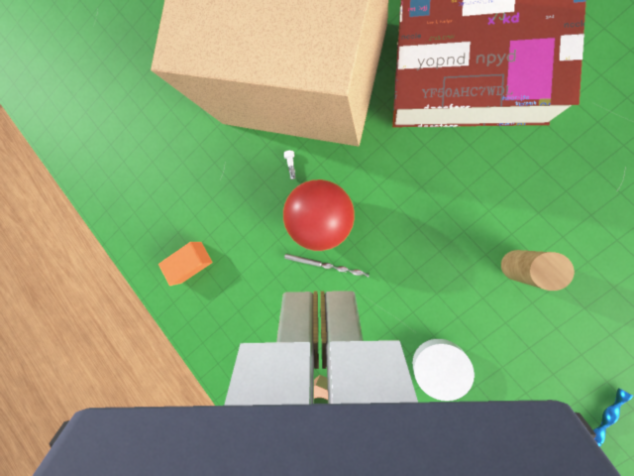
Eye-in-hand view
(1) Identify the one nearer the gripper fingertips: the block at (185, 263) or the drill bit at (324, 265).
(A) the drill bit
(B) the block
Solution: A
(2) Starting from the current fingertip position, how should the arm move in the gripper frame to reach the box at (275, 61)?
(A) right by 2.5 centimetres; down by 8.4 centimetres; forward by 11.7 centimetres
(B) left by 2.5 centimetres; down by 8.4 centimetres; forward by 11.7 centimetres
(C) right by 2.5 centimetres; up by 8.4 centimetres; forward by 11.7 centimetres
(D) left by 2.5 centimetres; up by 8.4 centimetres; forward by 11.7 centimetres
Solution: D
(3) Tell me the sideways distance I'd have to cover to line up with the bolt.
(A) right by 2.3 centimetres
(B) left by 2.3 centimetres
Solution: B
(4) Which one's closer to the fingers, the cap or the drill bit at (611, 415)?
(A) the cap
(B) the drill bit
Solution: A
